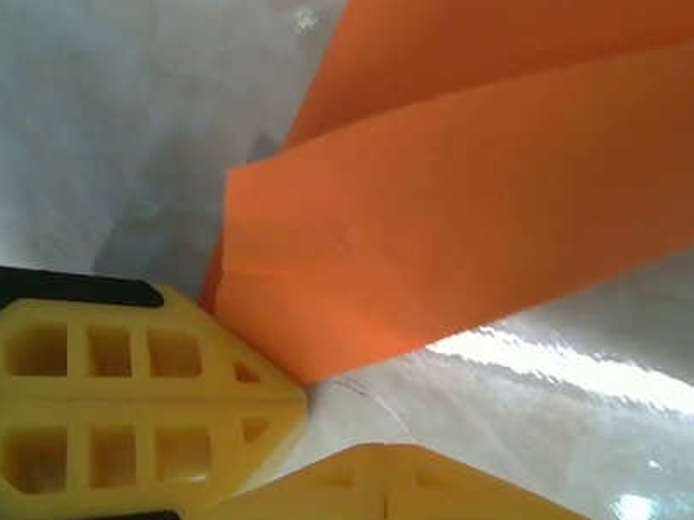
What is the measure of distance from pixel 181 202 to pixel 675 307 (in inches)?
3.94

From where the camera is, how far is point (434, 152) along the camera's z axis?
0.108 metres

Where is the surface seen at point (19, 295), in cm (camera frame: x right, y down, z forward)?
(-5.7, 0.6, 12.2)

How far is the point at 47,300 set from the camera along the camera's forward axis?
0.123 m

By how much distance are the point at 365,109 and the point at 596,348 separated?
0.055 meters

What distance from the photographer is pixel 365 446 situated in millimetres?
90

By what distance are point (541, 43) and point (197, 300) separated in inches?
3.81

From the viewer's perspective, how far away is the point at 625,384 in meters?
0.107

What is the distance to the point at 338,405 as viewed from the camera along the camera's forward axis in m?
0.144

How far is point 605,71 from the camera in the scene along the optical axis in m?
0.090

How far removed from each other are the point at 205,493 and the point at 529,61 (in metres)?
0.089

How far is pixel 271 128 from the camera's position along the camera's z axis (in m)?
0.128

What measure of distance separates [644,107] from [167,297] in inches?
3.72

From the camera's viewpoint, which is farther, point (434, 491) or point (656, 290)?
point (656, 290)

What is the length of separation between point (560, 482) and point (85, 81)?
0.129 metres

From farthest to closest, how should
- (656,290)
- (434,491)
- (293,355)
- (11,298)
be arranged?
(293,355)
(11,298)
(656,290)
(434,491)

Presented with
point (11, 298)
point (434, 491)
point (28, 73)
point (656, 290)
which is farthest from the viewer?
point (28, 73)

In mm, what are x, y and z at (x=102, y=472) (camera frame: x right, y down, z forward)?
(-40, 35, 114)

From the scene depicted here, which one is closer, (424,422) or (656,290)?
(656,290)

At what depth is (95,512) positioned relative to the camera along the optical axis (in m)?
0.107

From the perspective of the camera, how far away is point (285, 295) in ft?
0.443

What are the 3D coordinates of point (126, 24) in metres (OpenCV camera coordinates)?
(-0.045, -0.048, 0.139)
